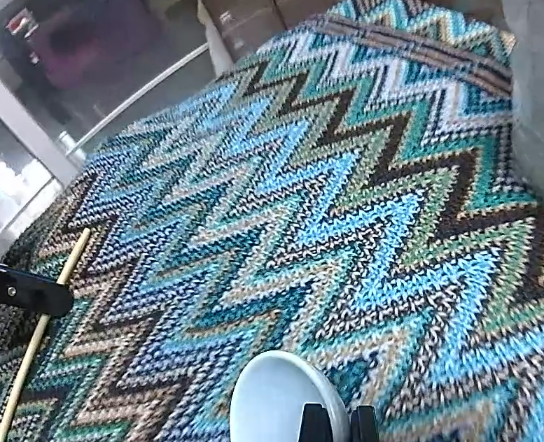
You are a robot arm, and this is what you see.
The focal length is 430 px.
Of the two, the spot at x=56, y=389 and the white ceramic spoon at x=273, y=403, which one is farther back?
The spot at x=56, y=389.
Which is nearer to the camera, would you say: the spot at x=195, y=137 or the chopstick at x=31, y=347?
The chopstick at x=31, y=347.
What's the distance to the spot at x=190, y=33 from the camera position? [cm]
Around 98.9cm.
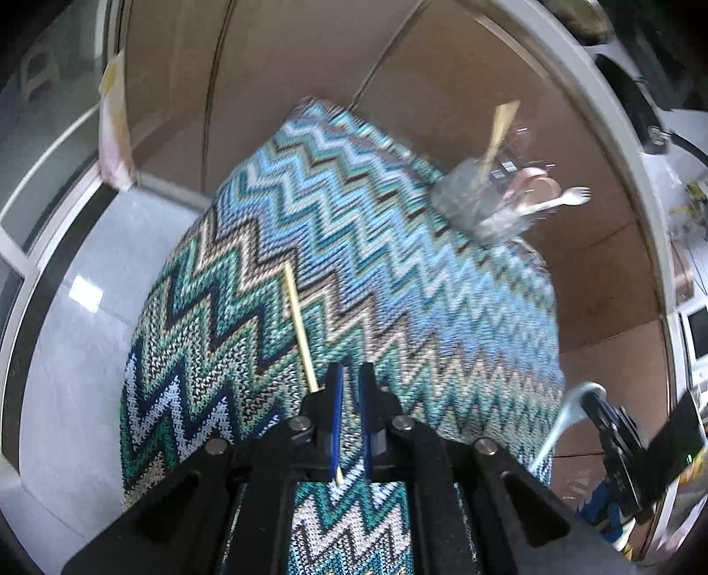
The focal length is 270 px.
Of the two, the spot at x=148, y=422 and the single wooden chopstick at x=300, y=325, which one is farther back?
The single wooden chopstick at x=300, y=325.
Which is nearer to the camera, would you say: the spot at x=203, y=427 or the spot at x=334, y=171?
The spot at x=203, y=427.
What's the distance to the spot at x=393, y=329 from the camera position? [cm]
Around 26.0cm.
